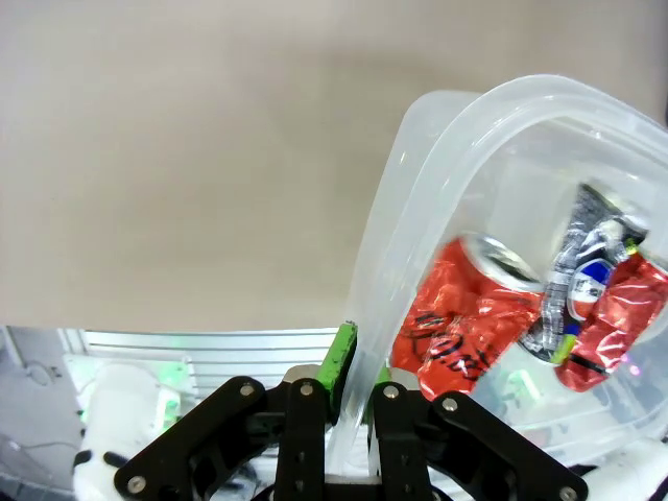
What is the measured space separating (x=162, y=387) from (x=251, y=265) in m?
0.379

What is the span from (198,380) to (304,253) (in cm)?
39.3

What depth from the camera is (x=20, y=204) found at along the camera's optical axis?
0.277 m

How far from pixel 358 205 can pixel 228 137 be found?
0.128m

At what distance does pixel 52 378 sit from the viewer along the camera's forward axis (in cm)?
147.7

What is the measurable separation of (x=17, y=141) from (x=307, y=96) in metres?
0.275

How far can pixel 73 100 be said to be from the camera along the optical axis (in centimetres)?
24.8

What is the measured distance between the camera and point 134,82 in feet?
0.831

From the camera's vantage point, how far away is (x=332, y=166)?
1.035 ft

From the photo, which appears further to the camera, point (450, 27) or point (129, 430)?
point (129, 430)

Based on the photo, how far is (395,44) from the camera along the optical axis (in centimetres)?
27.2

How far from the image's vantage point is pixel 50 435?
1.690m

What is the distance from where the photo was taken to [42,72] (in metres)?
0.228

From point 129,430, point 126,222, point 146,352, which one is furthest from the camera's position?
point 146,352

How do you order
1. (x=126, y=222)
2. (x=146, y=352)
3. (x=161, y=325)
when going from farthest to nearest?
(x=146, y=352)
(x=161, y=325)
(x=126, y=222)

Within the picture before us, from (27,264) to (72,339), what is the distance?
29.2cm

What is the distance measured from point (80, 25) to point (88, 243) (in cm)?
20.2

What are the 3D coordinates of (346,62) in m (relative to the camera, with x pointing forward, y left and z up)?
(0.275, -0.010, 0.154)

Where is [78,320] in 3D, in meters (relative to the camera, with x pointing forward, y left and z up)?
(0.349, 0.283, -0.072)

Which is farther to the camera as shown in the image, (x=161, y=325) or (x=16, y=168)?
(x=161, y=325)

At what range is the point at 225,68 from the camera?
0.862 feet

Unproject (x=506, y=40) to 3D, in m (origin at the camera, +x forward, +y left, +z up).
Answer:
(0.277, -0.156, 0.194)

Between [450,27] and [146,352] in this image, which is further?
[146,352]
